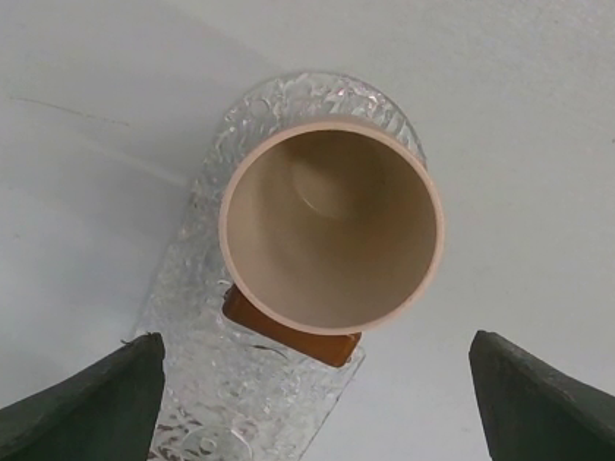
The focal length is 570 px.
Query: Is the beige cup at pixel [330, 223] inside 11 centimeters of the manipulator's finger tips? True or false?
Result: false
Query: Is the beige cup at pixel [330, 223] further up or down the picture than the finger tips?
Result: up
